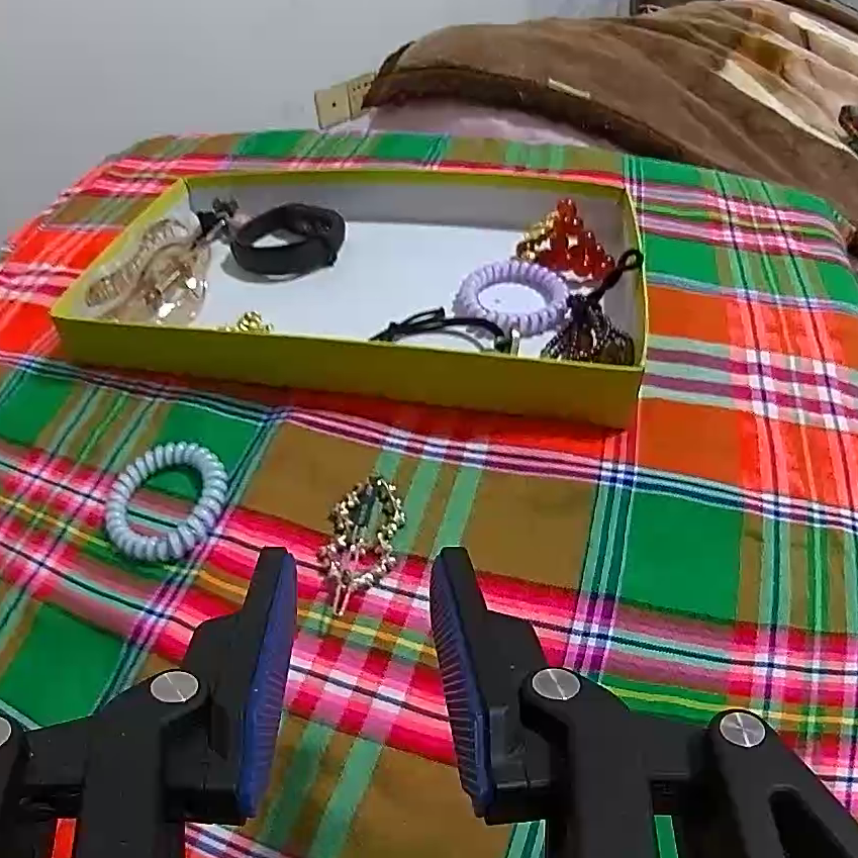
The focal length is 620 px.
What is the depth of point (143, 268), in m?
0.300
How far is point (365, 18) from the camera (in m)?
1.155
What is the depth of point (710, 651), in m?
0.165
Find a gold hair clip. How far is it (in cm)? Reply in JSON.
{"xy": [364, 533], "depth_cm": 21.7}
